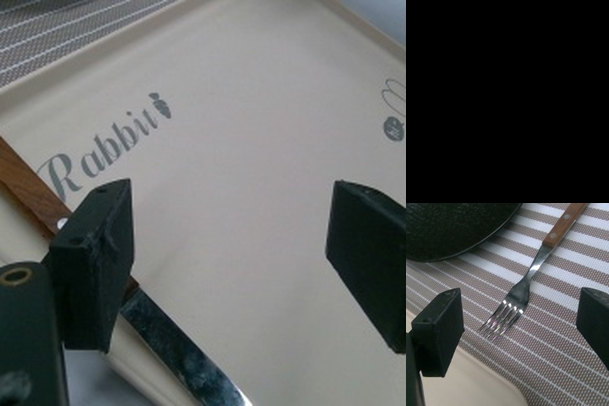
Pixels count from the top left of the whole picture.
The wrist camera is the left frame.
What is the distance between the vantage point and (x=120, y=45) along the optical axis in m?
0.221

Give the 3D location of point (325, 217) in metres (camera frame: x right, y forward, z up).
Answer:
(0.071, 0.214, -0.008)

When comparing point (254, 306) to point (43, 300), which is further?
point (254, 306)

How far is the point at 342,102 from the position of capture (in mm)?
286

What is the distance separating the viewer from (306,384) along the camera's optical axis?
15.6cm

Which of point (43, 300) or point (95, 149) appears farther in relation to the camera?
point (95, 149)

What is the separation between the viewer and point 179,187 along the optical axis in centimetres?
18.8

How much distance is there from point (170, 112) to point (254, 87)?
0.247ft

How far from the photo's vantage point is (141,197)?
17.6 centimetres

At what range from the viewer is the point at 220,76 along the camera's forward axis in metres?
0.248

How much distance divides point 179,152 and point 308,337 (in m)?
0.112

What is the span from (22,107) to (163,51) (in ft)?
0.338

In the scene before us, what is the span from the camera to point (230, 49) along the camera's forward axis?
270 millimetres

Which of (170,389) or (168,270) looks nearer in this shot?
(170,389)

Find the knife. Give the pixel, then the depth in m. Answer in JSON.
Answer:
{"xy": [17, 179], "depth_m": 0.147}

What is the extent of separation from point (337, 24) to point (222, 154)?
237 mm

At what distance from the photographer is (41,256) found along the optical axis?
146 mm

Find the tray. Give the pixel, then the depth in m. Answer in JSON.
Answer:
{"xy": [308, 102], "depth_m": 0.270}

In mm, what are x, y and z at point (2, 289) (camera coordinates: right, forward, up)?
(-36, 65, -16)
